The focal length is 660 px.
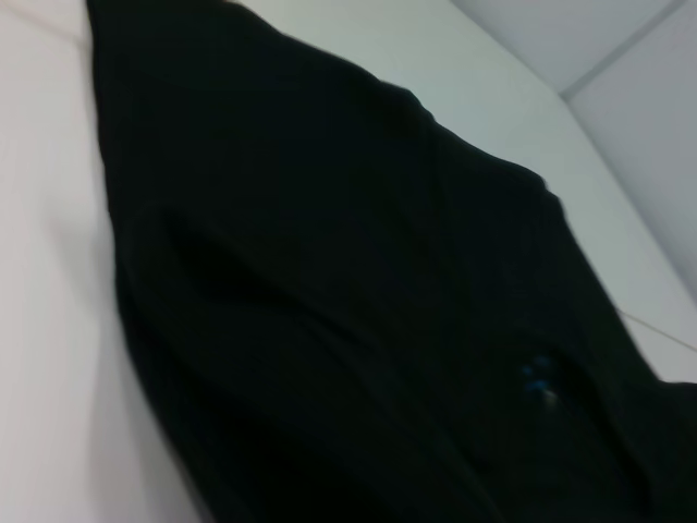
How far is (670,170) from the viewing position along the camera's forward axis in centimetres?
96.4

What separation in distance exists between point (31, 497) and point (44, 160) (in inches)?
4.84

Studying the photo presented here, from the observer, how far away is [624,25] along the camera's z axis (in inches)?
41.46

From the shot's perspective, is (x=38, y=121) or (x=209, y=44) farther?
(x=209, y=44)

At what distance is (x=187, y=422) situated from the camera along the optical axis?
210mm

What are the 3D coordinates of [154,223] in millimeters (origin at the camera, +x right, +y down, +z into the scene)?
(-70, -15, 249)

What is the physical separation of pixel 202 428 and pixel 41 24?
19.2 centimetres

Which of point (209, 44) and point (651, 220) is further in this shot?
point (651, 220)

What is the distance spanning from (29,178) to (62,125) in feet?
0.120

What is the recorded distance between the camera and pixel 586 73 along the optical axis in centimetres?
110.6

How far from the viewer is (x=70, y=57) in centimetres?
28.7

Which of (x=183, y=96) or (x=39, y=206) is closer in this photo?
(x=39, y=206)

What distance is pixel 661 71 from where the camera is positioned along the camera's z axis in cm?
100.7

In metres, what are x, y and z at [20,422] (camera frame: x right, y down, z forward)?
(-0.084, 0.041, 0.176)

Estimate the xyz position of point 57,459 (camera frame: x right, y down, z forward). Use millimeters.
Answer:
(-75, 51, 176)

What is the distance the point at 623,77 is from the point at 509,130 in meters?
0.416

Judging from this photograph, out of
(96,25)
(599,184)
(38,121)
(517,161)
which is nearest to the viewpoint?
(38,121)

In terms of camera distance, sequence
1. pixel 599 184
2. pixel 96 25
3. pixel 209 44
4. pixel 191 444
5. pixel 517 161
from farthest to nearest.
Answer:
pixel 599 184, pixel 517 161, pixel 209 44, pixel 96 25, pixel 191 444

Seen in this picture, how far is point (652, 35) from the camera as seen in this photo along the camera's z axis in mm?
1031

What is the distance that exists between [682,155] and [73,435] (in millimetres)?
974

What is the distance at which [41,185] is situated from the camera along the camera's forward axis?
231 mm

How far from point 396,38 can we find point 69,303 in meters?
0.530

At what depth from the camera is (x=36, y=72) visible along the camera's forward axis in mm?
266
